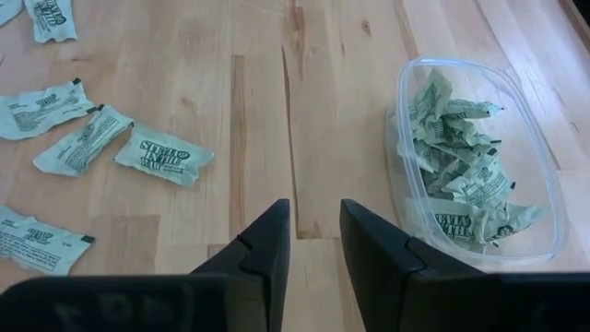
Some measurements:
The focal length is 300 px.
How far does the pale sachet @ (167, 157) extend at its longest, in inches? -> roughly 2.0 in
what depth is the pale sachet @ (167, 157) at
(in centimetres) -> roughly 20.0 cm
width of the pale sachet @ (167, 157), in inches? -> roughly 1.2 in
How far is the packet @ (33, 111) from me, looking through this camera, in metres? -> roughly 0.202 m
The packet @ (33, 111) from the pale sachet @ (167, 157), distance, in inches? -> roughly 3.8 in
